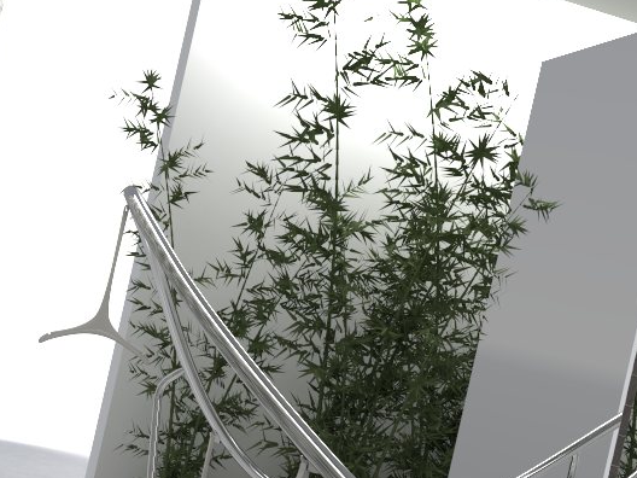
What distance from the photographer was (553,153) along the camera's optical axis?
433 centimetres

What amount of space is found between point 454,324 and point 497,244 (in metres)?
1.03

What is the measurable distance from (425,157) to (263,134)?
119 centimetres

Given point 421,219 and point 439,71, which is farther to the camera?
point 439,71

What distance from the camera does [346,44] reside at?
749cm

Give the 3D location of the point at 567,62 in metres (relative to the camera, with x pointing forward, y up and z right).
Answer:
(4.40, 0.70, 0.99)

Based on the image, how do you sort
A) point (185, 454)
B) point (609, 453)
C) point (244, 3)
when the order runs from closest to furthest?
point (609, 453), point (185, 454), point (244, 3)

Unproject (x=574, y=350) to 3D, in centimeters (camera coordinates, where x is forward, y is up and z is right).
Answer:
(383, -40, 90)

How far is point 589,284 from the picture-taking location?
3.85m

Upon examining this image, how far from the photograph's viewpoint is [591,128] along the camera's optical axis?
13.4 feet

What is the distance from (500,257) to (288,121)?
3116 millimetres

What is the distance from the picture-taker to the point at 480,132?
7.80 m

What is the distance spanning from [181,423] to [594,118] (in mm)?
3771

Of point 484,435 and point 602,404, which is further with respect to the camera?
point 484,435

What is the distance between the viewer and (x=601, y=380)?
3.64 metres

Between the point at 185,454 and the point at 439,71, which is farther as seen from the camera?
the point at 439,71

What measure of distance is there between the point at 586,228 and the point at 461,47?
4010mm

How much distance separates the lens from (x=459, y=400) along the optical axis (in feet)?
24.2

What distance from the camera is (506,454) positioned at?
162 inches

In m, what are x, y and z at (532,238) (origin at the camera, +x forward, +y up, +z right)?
(4.32, 0.00, 0.84)

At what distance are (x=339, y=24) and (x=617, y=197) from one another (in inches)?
157

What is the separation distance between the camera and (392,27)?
7592 mm

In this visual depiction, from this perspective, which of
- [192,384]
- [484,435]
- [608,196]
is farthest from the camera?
[192,384]
